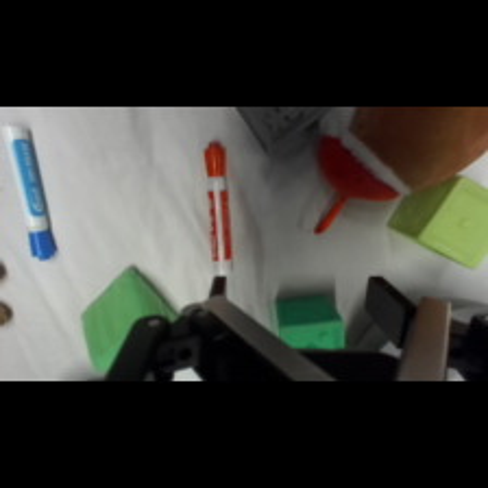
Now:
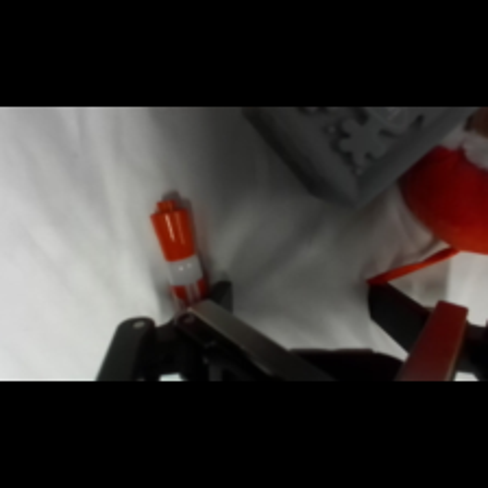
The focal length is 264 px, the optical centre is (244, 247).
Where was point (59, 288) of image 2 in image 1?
[108, 187]
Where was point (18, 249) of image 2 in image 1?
[90, 161]
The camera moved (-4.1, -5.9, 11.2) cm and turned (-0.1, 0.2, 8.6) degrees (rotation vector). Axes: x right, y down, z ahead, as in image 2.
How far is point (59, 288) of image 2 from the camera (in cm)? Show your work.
Match in image 1: (108, 187)
Lens distortion: small
Without the rotation = (108, 187) rotated by (0.1, -0.2, -8.6) degrees = (99, 208)
Shift in y = 208 - 288 = -80 px
Pixels from centre = 208 - 247 = -39 px
Depth = (focal length * move down - pixels from centre * move ahead) / shift = (264 * (-5.9) - (-39) * 11.2) / (-80) = (-1557.6 - (-436.8)) / (-80) = -1120.8 / (-80) = 14.0 cm
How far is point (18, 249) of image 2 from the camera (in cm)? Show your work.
Match in image 1: (90, 161)
Lens distortion: small
Without the rotation = (90, 161) rotated by (0.1, -0.2, -8.6) degrees = (77, 184)
Shift in y = 184 - 249 = -65 px
Pixels from centre = 184 - 247 = -63 px
Depth = (focal length * move down - pixels from centre * move ahead) / shift = (264 * (-5.9) - (-63) * 11.2) / (-65) = (-1557.6 - (-705.6)) / (-65) = -852 / (-65) = 13.1 cm
